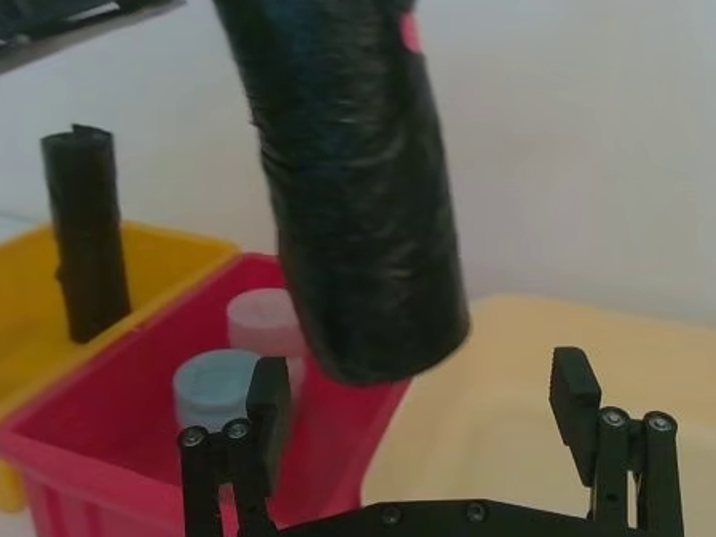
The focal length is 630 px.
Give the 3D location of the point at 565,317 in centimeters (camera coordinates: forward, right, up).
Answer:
(43.6, 14.5, -3.4)

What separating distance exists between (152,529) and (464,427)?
213mm

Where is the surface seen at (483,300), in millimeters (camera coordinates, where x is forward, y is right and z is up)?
(437, 88, -22)

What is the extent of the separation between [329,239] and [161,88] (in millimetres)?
507

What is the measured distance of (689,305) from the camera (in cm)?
50.6

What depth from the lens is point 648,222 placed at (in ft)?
1.62

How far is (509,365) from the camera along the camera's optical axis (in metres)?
0.46

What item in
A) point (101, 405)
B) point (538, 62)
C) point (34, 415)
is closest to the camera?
point (34, 415)

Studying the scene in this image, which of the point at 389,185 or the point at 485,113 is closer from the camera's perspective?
the point at 389,185

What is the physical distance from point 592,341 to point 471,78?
22.7 cm

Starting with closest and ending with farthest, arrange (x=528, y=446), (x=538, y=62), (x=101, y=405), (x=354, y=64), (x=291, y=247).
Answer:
(x=354, y=64) → (x=291, y=247) → (x=101, y=405) → (x=528, y=446) → (x=538, y=62)

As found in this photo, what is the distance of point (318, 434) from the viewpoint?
0.42 m

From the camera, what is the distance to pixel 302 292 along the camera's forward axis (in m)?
0.18

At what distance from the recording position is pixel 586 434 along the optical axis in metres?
0.15

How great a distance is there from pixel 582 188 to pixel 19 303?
18.54 inches

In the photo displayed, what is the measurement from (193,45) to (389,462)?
43.4 cm

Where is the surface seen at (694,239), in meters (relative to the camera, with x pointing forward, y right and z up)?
(0.485, 0.268, 0.023)

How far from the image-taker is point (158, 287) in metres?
0.56

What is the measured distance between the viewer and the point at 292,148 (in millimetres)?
159

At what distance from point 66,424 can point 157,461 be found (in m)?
0.07

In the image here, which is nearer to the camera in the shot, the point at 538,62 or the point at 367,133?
the point at 367,133

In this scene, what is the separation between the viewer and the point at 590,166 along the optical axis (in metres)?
0.49

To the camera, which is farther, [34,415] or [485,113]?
[485,113]
